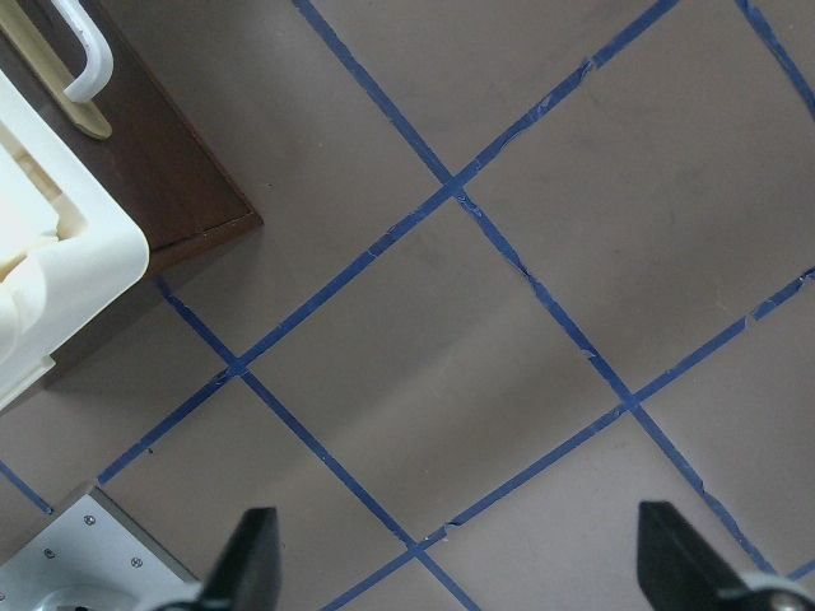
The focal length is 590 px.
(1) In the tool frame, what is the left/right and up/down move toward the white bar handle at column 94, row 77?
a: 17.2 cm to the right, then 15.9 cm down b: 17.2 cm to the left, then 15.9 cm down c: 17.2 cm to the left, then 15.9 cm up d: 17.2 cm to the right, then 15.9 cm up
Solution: c
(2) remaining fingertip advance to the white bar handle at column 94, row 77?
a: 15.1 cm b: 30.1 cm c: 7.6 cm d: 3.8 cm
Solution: a
